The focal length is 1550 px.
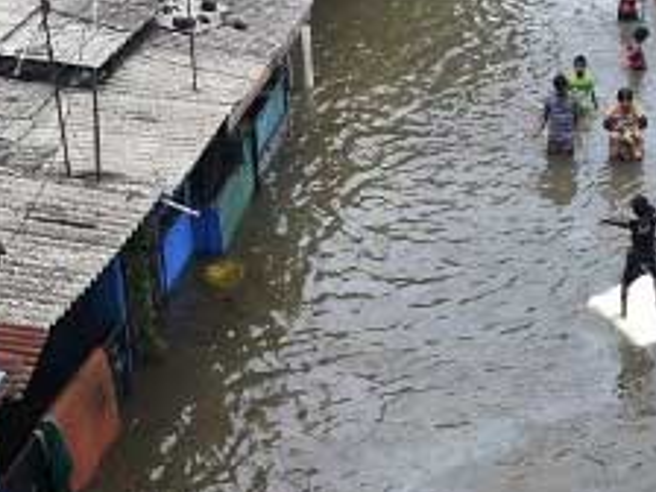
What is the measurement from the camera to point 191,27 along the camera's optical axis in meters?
18.9

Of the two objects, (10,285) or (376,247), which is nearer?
(10,285)

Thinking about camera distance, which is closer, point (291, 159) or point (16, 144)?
point (16, 144)

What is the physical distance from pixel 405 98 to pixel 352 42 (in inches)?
113

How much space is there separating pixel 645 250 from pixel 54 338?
20.6 ft

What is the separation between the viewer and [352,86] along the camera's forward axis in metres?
24.4

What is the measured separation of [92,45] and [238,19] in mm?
2630

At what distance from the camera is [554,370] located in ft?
52.9

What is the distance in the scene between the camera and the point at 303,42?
78.5 ft

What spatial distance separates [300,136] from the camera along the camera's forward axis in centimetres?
2248

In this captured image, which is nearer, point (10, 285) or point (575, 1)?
point (10, 285)

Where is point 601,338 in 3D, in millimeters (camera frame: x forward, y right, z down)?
(16652, 2978, 1001)

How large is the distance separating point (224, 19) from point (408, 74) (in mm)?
5813

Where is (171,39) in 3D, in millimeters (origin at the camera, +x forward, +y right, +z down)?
(18861, -1857, -2459)

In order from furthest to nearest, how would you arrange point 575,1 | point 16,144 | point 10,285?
point 575,1
point 16,144
point 10,285

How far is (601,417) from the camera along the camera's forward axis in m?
15.2

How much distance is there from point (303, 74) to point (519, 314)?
795cm

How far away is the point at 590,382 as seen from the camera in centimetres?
1587

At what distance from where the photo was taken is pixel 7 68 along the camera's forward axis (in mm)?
17148

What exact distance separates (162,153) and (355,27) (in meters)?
11.9

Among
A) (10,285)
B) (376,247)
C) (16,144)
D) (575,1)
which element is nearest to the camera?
(10,285)

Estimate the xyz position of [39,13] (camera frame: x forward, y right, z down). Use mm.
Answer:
(18243, -3292, -2661)

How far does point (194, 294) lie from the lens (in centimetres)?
1799
